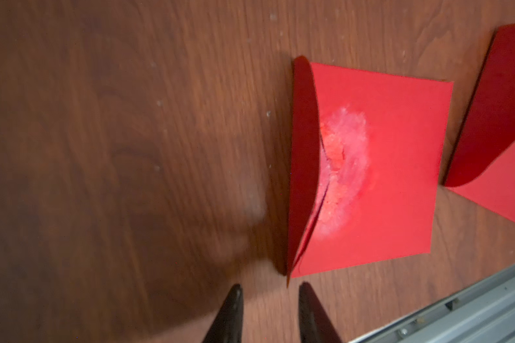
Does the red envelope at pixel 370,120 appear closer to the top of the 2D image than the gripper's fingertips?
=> yes
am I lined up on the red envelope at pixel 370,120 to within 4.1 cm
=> no
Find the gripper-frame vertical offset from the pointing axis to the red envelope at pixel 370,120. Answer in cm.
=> up: 5.4 cm
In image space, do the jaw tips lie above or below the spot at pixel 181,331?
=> above
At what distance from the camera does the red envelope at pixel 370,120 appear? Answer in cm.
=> 12.5 cm
